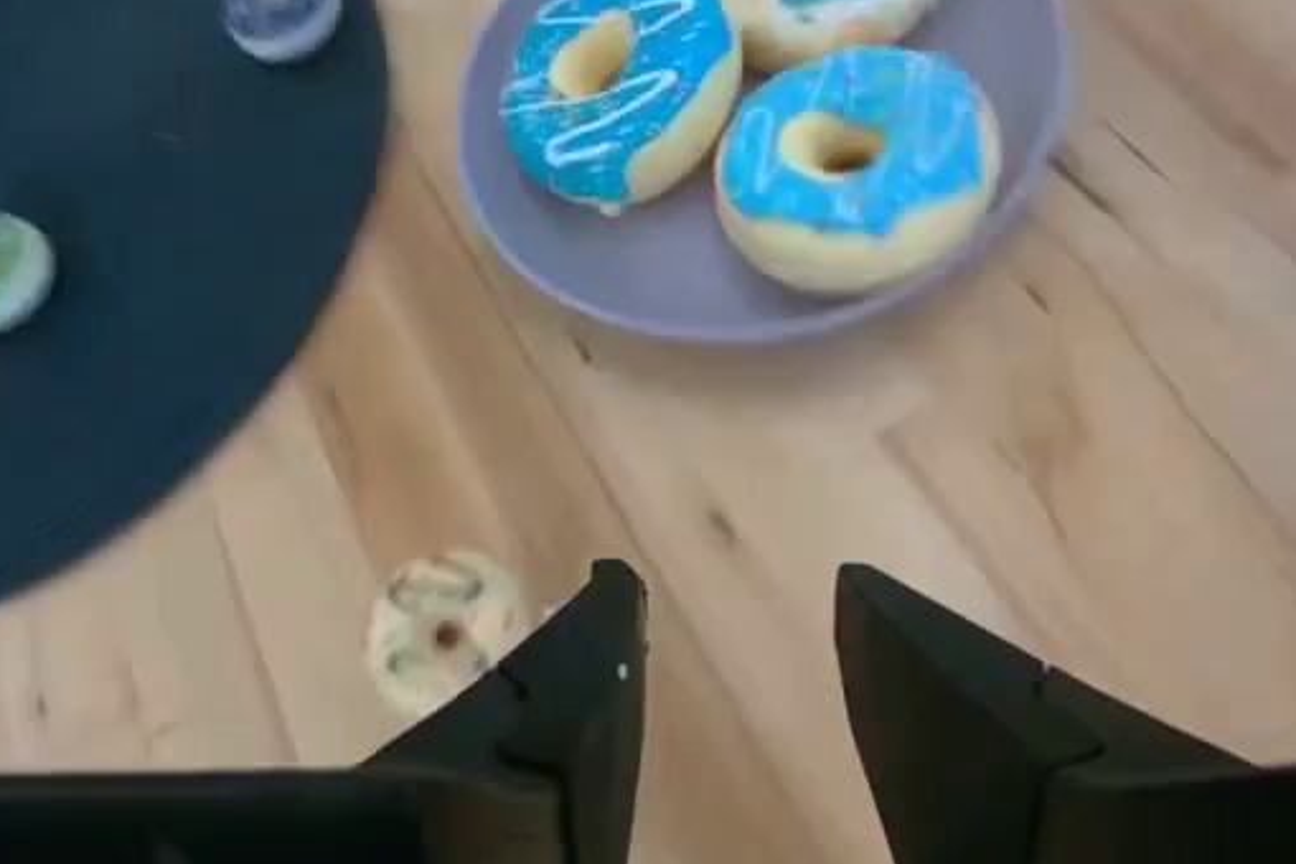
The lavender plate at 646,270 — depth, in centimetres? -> About 26.9 cm.
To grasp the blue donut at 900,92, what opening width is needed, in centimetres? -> About 7.5 cm.
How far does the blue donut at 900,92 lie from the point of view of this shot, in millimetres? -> About 235 mm.
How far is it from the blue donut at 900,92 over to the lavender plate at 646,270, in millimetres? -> About 92 mm.
